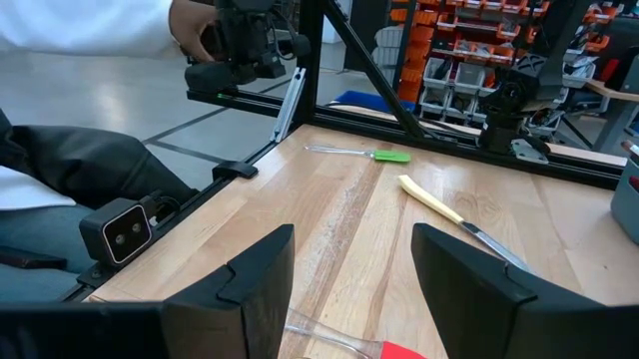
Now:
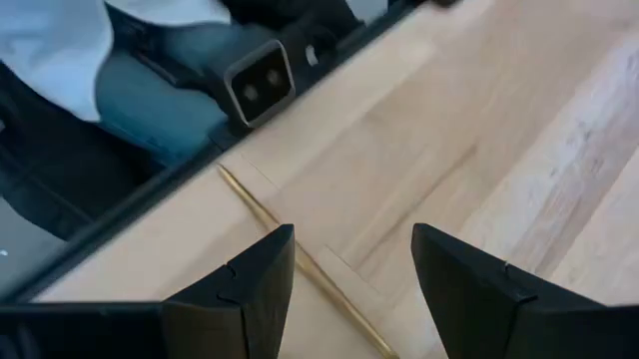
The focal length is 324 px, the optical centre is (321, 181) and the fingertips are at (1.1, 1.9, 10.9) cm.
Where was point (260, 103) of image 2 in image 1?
[126, 247]
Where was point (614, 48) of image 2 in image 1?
[339, 188]
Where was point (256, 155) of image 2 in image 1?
[124, 284]
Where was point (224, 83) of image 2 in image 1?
[102, 234]
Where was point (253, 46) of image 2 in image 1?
[123, 208]
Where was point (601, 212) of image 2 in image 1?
[344, 266]
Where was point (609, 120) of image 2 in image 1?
[342, 221]
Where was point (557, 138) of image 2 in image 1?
[319, 234]
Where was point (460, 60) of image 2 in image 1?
[260, 205]
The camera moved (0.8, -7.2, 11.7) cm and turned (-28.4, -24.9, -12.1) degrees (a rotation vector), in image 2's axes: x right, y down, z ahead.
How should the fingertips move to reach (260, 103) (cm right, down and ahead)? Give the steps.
In image 1: (126, 247)
Lens distortion: small
With the camera's turn undone = (126, 247) rotated by (28.4, 24.9, 12.1) degrees = (291, 59)
Parallax in y = 59 - 103 = -44 px
Pixels from centre = 59 - 181 = -122 px
Depth = (focal length * move down - pixels from centre * move ahead) / parallax = (324 * (-7.2) - (-122) * 11.7) / (-44) = (-2332.8 - (-1427.4)) / (-44) = -905.4 / (-44) = 20.6 cm
Right of the camera = (x - centre x) * depth / focal length = (260 - 321) * 20.6 / 324 = -3.9 cm
Down from the camera = (y - centre y) * depth / focal length = (103 - 181) * 20.6 / 324 = -5.0 cm
Offset = (right, down, depth) - fingertips = (-3.9, -5.0, 20.6) - (1.1, 1.9, 10.9) = (-5.0, -6.9, 9.7) cm
Would the fingertips close on that exact spot? no
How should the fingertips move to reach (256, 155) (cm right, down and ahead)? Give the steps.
In image 1: (124, 284)
Lens distortion: small
With the camera's turn undone = (124, 284) rotated by (28.4, 24.9, 12.1) degrees = (288, 92)
Parallax in y = 92 - 155 = -63 px
Pixels from centre = 92 - 181 = -89 px
Depth = (focal length * move down - pixels from centre * move ahead) / parallax = (324 * (-7.2) - (-89) * 11.7) / (-63) = (-2332.8 - (-1041.3)) / (-63) = -1291.5 / (-63) = 20.5 cm
Right of the camera = (x - centre x) * depth / focal length = (256 - 321) * 20.5 / 324 = -4.1 cm
Down from the camera = (y - centre y) * depth / focal length = (155 - 181) * 20.5 / 324 = -1.6 cm
Offset = (right, down, depth) - fingertips = (-4.1, -1.6, 20.5) - (1.1, 1.9, 10.9) = (-5.2, -3.5, 9.6) cm
Would the fingertips close on that exact spot? no
